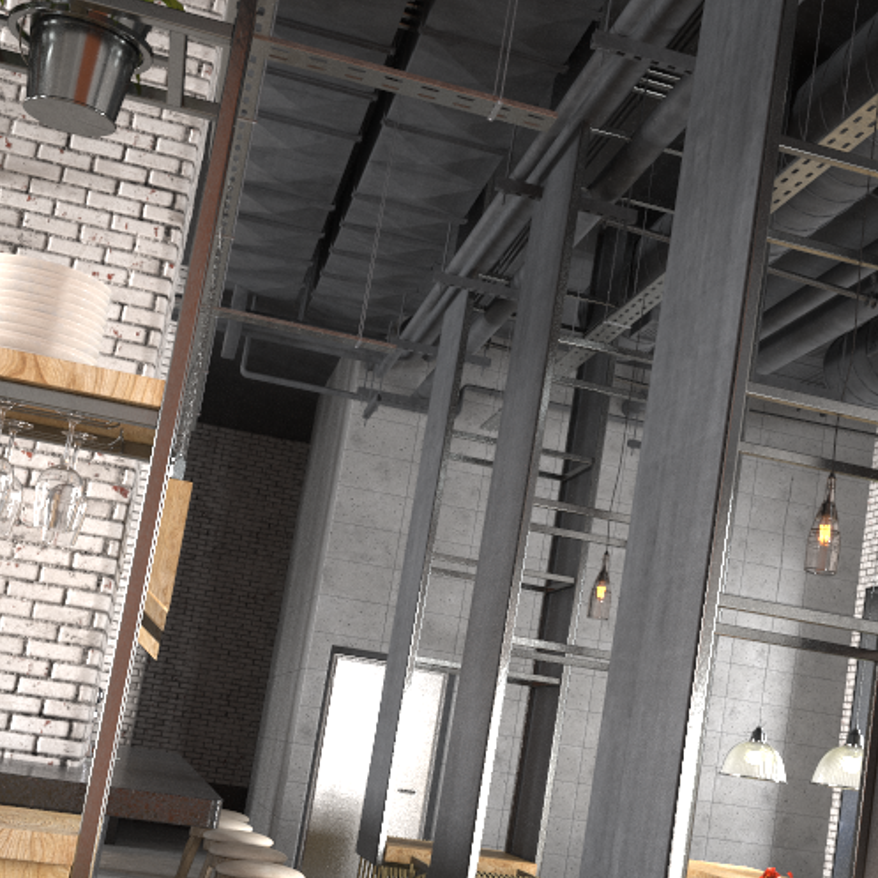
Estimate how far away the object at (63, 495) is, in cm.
377.0
